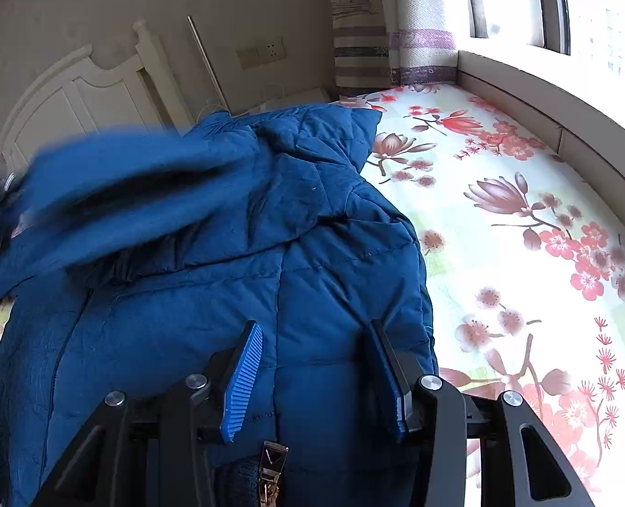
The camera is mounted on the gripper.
How much distance separates the camera from the point at column 535, row 255, in m? Leave out the unit. 0.134
Looking from the camera, how much further away is the point at column 188, row 34 than the point at column 536, row 297, in m? Leave out the unit. 0.608
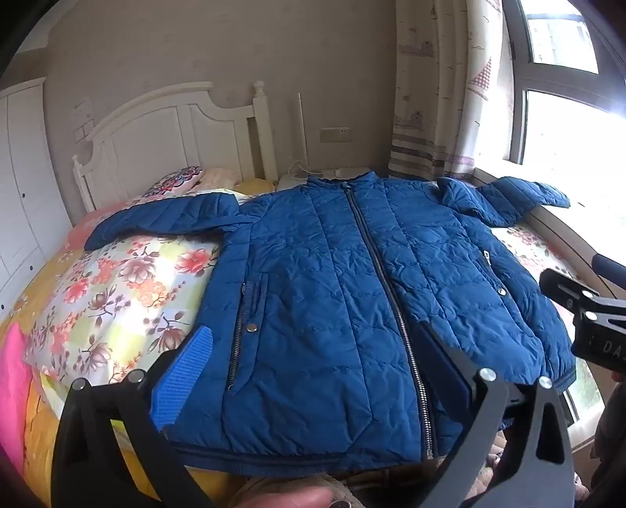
How much distance separates the camera from the point at column 189, row 408, in m? Leave out the unit. 0.184
